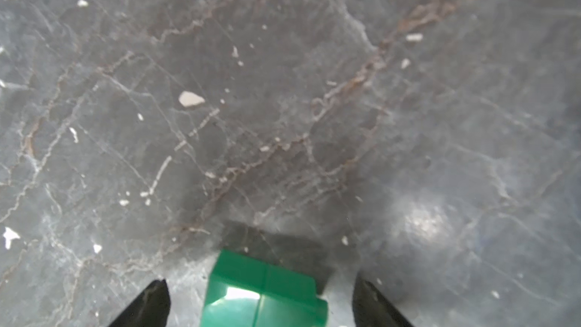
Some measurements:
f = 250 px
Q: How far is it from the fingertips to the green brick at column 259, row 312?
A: 0.008 meters.
